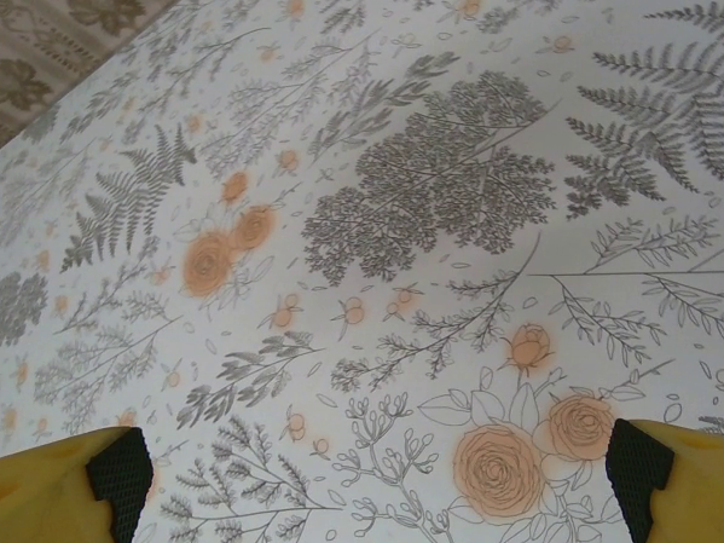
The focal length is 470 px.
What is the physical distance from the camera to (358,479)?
0.234 meters

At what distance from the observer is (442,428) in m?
0.222

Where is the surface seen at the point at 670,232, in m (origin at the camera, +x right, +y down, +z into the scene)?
(0.134, -0.017, 0.200)

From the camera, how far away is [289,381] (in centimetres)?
26.7

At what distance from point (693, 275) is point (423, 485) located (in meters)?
0.150

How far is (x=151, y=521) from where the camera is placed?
11.19 inches

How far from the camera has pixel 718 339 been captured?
0.600 feet

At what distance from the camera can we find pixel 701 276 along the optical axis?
191 mm

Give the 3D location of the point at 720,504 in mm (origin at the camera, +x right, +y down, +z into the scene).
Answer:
(50, 32, 64)

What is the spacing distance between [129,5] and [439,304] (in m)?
0.441

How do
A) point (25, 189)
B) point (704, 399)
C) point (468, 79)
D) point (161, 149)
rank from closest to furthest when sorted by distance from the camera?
point (704, 399) < point (468, 79) < point (161, 149) < point (25, 189)

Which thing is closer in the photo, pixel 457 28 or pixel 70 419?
pixel 457 28

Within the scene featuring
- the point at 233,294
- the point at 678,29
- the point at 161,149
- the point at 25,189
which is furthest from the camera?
the point at 25,189

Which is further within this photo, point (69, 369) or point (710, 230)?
point (69, 369)

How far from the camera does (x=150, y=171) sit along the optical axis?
1.237 feet

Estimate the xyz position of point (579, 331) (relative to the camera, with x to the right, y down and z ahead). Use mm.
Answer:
(96, 27, 207)

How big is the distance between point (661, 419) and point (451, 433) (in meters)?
0.087

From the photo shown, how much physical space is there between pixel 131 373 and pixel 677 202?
0.337 metres

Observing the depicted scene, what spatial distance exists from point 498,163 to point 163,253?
24.0cm

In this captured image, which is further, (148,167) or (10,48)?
(10,48)

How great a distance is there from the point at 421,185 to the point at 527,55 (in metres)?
0.092

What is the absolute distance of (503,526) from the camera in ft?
0.657

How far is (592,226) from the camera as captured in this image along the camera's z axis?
0.215m
